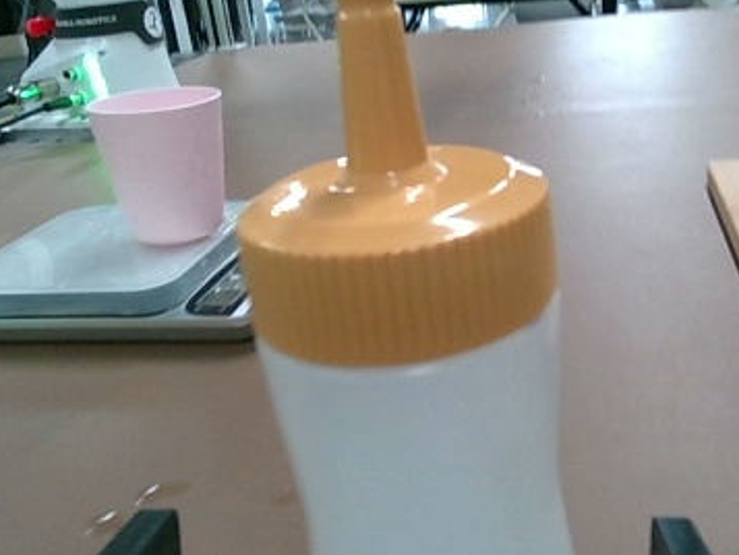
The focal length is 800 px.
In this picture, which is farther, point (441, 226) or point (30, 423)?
point (30, 423)

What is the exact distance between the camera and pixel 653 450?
31.0 cm

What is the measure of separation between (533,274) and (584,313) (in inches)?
12.50

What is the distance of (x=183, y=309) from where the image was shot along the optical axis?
448 millimetres

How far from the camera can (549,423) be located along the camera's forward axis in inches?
5.10

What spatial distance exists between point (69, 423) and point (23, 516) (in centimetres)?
6.5

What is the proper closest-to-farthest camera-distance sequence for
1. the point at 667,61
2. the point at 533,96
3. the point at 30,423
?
1. the point at 30,423
2. the point at 533,96
3. the point at 667,61

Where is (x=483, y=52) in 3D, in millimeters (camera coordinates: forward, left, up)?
(1268, -184, 363)

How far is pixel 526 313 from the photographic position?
0.119 meters

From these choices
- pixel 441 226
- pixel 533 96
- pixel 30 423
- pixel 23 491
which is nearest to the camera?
pixel 441 226

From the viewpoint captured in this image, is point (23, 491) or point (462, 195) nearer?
point (462, 195)

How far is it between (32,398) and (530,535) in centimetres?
35.5

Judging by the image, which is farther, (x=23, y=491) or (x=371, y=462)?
(x=23, y=491)

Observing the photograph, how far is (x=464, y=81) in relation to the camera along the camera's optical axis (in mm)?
1062

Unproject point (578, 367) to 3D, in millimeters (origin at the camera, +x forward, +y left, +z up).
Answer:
(373, -99, -43)

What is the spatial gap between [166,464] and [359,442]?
254 millimetres

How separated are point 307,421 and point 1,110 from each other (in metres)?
1.051

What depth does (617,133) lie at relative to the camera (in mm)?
740

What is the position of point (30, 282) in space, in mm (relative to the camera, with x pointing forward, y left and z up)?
(475, 188, -2)

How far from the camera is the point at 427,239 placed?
4.31 inches

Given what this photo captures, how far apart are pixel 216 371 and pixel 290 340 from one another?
0.311 meters

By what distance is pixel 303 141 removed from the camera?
0.854 metres

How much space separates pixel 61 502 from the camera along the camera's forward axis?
343mm
